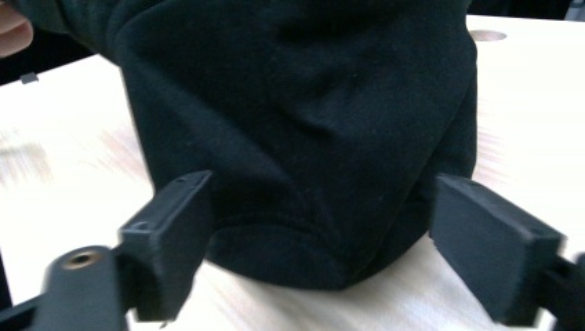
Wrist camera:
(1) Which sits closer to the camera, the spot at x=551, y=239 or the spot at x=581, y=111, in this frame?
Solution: spot at x=551, y=239
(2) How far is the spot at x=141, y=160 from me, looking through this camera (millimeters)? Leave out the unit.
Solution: 269
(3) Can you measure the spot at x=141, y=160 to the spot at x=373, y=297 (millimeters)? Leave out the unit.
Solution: 225
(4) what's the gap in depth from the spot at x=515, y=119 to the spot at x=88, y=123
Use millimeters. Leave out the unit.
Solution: 108
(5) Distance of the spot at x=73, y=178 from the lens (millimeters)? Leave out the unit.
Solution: 263
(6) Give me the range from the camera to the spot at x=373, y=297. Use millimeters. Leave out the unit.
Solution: 147
